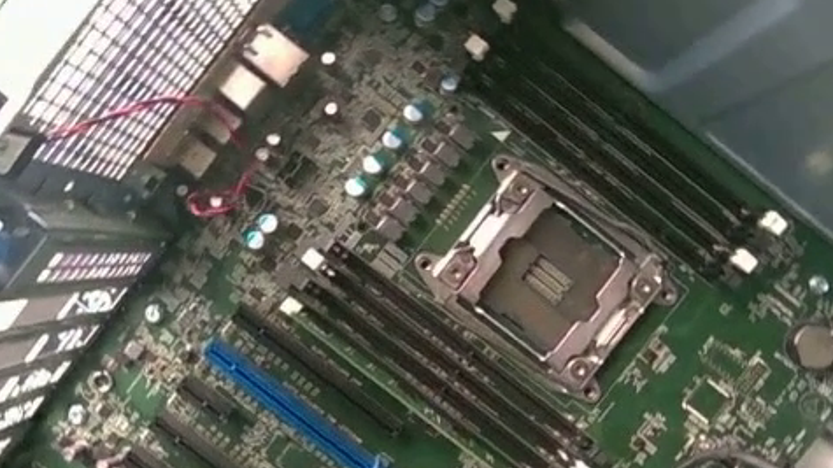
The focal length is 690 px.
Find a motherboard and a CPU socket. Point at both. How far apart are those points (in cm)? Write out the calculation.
Motherboard: pixel (484, 291), depth ≈ 30.8 cm
CPU socket: pixel (549, 277), depth ≈ 31.0 cm
Difference in the image plane ≈ 3.0 cm
Depth difference = 31.0 − 30.8 = 0.2 cm
Total distance = √(difference in the image plane² + depth difference²) = √(3.0² + 0.2²) = 3.0 cm
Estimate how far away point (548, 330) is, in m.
0.308
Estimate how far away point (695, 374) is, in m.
0.312
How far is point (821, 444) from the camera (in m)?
0.330
